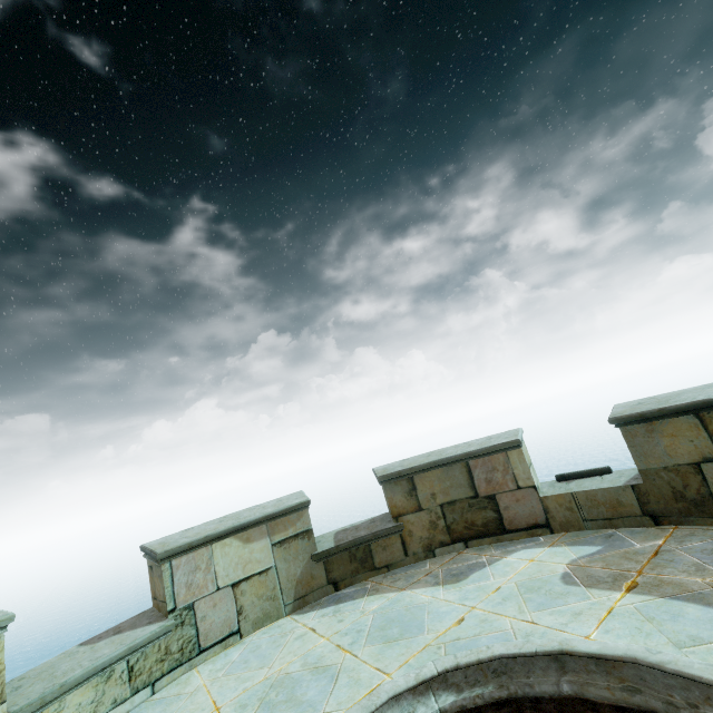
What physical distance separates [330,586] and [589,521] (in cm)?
392

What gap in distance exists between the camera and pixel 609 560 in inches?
161

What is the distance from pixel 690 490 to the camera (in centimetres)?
431

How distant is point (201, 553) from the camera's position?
15.9 ft

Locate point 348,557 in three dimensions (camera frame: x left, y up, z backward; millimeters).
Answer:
(133, -3190, -5656)

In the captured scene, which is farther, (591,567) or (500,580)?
(500,580)

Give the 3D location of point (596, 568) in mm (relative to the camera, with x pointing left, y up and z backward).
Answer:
(-2694, -2381, -4000)

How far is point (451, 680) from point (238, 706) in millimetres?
2059

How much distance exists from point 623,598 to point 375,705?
246cm

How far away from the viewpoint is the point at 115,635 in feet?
13.8

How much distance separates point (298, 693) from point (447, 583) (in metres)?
2.22

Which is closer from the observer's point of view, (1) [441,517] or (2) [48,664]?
(2) [48,664]

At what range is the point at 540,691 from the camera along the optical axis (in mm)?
2779

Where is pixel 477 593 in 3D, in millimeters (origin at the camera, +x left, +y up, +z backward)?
(-1432, -2804, -4223)

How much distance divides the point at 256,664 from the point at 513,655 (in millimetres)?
2864

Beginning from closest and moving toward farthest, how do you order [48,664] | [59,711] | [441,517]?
[59,711], [48,664], [441,517]

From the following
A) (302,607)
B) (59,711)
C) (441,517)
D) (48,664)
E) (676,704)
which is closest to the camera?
(676,704)

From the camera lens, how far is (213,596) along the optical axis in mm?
4766

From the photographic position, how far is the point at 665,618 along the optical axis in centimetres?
294

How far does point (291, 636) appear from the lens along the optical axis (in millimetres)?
4484

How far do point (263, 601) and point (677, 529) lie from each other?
5472mm

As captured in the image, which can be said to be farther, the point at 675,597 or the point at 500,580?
the point at 500,580

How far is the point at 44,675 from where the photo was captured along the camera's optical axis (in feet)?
12.0
